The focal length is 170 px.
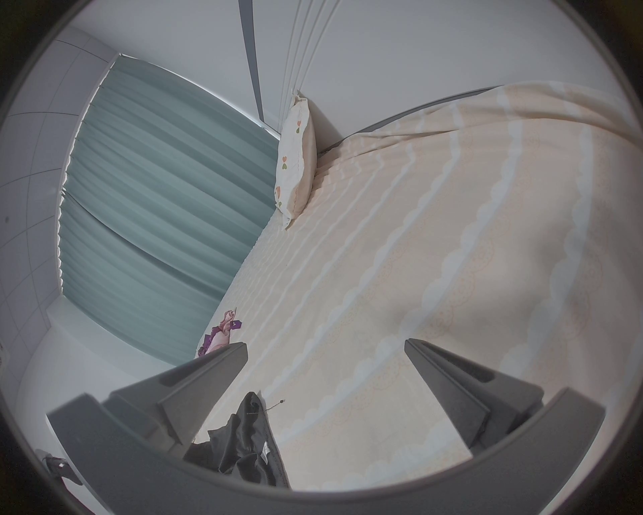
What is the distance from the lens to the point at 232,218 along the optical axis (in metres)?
1.434

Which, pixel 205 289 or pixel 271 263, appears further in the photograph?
pixel 205 289

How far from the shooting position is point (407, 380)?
0.334ft

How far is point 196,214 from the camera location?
131.5 centimetres

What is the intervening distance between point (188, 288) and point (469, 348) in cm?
204.7

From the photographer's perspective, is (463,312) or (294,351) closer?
(463,312)

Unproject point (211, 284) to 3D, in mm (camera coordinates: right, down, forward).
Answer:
(-1143, 279, 1618)

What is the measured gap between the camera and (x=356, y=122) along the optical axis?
0.400m

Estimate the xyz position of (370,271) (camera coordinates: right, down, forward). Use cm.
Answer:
(5.6, 1.6, 19.2)

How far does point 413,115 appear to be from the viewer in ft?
0.806

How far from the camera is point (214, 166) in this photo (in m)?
1.211

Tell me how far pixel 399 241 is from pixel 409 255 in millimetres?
24

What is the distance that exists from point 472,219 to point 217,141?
1.692m

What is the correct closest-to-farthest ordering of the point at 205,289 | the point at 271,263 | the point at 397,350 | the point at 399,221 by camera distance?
the point at 397,350, the point at 399,221, the point at 271,263, the point at 205,289

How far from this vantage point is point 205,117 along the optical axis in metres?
1.010

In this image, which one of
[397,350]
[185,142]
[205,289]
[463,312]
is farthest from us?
[205,289]

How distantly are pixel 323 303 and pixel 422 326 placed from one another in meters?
0.138

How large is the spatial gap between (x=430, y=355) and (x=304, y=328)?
19.5cm

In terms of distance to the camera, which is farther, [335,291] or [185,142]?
[185,142]

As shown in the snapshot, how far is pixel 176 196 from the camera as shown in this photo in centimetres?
119.4

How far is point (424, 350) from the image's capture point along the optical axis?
0.070 m

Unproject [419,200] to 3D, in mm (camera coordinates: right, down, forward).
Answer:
(114, -67, 179)

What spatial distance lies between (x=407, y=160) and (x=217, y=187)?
5.048 feet
